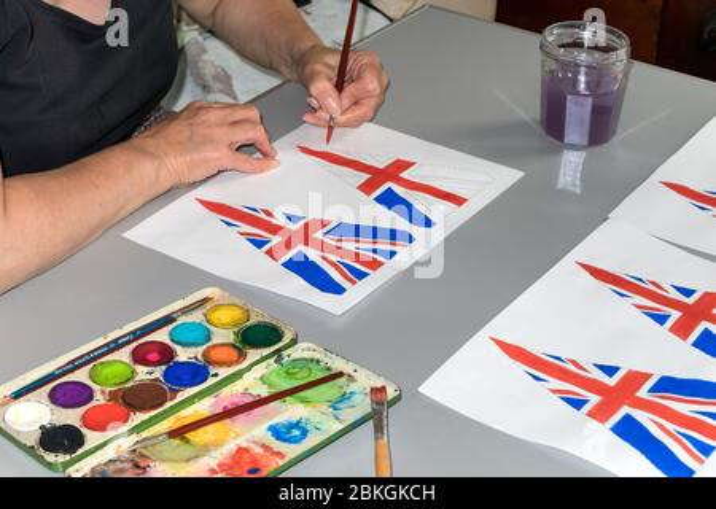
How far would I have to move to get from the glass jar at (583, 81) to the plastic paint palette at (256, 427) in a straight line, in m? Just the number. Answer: 0.48
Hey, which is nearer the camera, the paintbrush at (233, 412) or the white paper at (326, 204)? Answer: paintbrush
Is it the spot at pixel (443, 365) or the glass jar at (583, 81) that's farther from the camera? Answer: glass jar at (583, 81)
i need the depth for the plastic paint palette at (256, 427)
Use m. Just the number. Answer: 1.24
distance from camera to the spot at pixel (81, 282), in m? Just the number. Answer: 1.40
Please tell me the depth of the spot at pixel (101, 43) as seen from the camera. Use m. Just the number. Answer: 1.60
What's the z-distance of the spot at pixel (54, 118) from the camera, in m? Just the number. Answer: 1.59
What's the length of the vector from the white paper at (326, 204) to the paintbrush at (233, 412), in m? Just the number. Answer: 0.29
